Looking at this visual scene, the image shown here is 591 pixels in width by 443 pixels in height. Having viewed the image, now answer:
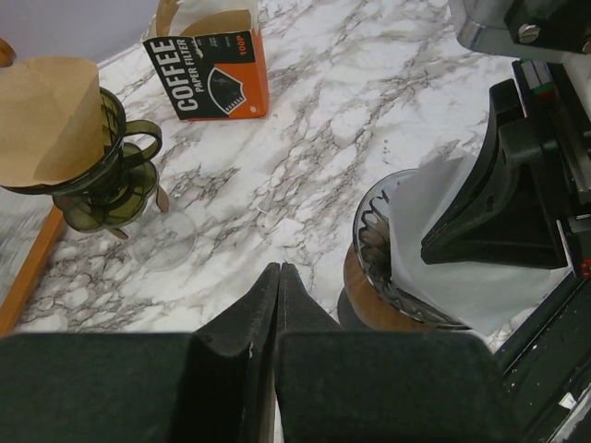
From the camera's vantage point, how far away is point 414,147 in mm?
502

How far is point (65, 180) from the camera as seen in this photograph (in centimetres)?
24.9

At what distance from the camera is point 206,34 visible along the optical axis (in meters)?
0.429

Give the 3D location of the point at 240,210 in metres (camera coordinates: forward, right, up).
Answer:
(0.474, -0.076, 0.020)

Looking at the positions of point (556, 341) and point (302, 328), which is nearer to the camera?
point (302, 328)

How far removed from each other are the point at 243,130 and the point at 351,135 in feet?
0.517

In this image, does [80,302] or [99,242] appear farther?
[99,242]

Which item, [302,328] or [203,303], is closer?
[302,328]

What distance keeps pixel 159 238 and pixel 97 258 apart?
0.267ft

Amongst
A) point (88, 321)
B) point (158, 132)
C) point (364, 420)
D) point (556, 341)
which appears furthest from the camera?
point (88, 321)

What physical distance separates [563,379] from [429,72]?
0.447 meters

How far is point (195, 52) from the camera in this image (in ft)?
1.461

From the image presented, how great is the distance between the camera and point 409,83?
21.73 inches

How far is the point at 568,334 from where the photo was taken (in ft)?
1.272

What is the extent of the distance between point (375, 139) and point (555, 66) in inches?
14.46

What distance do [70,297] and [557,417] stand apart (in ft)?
1.803

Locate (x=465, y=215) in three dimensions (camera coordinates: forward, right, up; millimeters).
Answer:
(200, 93, 6)

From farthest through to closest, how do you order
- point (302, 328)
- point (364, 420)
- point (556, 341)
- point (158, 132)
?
1. point (556, 341)
2. point (158, 132)
3. point (302, 328)
4. point (364, 420)

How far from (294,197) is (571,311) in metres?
0.346

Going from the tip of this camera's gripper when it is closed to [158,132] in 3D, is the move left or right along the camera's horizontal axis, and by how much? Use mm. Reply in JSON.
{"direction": "left", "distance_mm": 107}

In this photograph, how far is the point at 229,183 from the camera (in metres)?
0.494

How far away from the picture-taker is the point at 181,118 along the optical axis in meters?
0.537

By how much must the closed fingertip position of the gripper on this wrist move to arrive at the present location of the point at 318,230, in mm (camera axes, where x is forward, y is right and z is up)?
(307, 31, 13)

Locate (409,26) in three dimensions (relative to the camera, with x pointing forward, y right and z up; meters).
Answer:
(0.609, 0.188, 0.339)

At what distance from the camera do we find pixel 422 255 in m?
0.237

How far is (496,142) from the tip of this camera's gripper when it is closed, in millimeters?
118

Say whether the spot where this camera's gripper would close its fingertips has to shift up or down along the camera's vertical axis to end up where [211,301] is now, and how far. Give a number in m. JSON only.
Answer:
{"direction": "down", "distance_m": 0.070}
